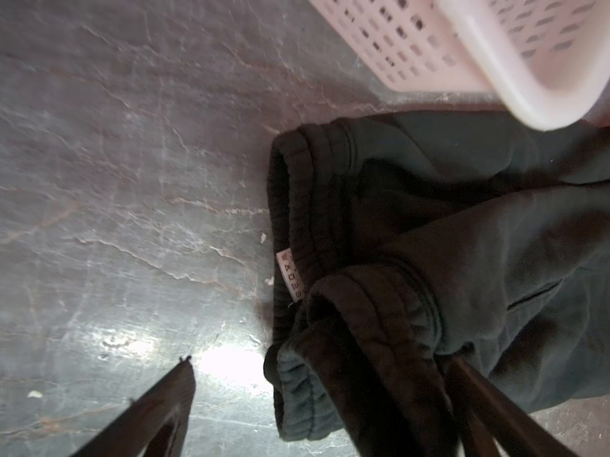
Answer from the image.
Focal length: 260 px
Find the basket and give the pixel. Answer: [512, 59]
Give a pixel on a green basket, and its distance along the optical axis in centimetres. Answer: I don't see the green basket anywhere in the frame.
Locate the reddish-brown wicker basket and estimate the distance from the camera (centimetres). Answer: This photo doesn't show any reddish-brown wicker basket.
